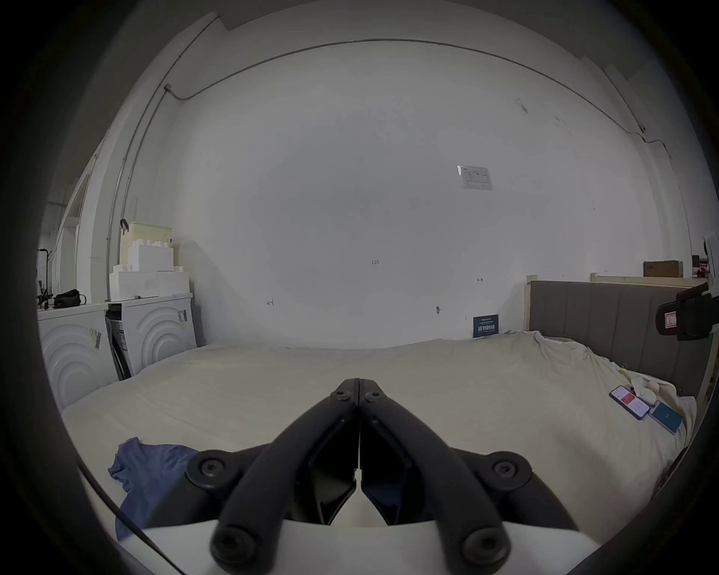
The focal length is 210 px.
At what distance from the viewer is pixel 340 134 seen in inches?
44.50

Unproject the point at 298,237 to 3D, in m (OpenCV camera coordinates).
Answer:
(-0.361, -0.293, 1.179)

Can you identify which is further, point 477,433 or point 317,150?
point 317,150

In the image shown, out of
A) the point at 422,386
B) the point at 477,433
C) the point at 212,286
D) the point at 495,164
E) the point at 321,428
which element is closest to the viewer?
the point at 321,428

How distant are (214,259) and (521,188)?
84.15 inches

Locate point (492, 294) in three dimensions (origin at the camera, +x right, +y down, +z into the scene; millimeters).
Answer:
(778, 37, 1101)

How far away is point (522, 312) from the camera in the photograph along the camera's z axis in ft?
3.547

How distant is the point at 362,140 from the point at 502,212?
3.205 feet

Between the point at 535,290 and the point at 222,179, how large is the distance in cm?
218.1

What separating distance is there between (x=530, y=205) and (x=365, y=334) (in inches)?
54.06

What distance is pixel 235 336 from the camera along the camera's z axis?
1239 millimetres

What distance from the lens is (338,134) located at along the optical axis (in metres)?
1.131

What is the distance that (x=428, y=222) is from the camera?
111.7 centimetres

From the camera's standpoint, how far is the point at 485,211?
42.58 inches

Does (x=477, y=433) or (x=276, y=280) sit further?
(x=276, y=280)

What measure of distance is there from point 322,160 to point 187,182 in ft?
4.001

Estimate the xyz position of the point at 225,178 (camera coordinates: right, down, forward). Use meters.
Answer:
(-0.984, -0.798, 1.210)

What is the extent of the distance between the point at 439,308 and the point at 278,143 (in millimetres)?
1491

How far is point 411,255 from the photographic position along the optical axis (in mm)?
1133

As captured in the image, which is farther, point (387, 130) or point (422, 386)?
point (387, 130)

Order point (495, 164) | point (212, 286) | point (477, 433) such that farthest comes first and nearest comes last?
point (212, 286) > point (495, 164) > point (477, 433)

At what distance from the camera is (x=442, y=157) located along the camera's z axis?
3.561 feet

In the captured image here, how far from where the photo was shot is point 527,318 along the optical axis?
3.332 feet
